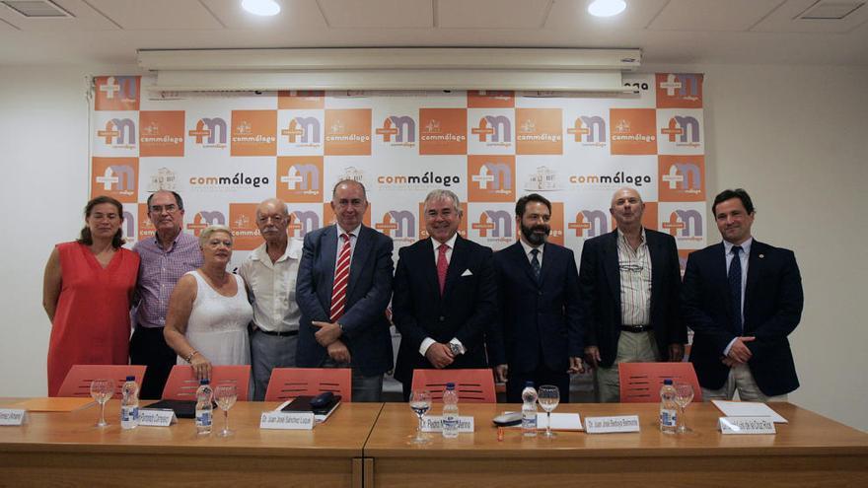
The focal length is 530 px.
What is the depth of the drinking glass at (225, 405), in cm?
202.0
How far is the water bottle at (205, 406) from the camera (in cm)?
192.4
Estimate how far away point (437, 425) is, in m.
1.96
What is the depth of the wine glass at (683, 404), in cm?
205.3
